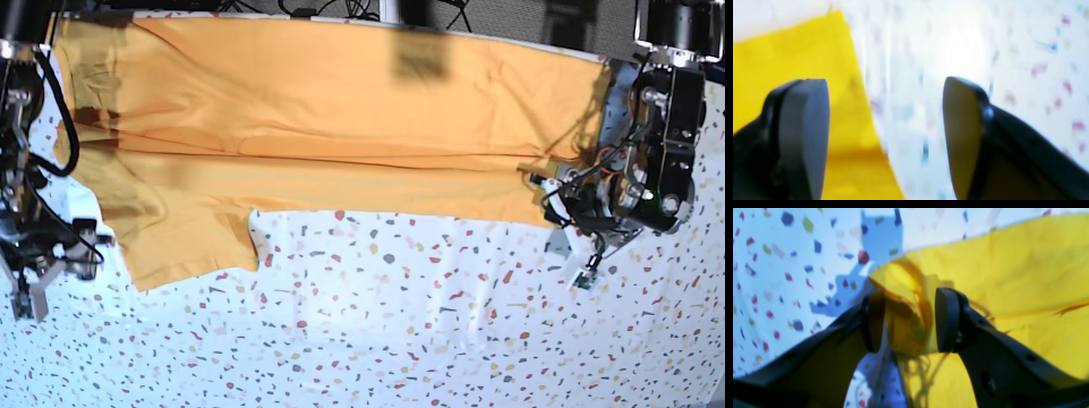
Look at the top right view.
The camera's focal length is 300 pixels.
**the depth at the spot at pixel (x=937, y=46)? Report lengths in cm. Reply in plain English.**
Seen from the camera, the spot at pixel (x=937, y=46) lies at a depth of 27.3cm.

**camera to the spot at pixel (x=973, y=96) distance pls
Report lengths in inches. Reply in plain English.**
Measured from the camera, the spot at pixel (x=973, y=96) is 3.6in away.

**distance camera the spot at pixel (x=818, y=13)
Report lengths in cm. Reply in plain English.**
The spot at pixel (x=818, y=13) has a depth from the camera of 25.2cm.

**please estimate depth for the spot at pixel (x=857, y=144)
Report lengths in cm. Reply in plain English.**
The spot at pixel (x=857, y=144) has a depth from the camera of 23.9cm.

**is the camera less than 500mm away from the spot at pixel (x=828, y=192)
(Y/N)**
Y

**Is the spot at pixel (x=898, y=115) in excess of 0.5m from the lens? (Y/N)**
N

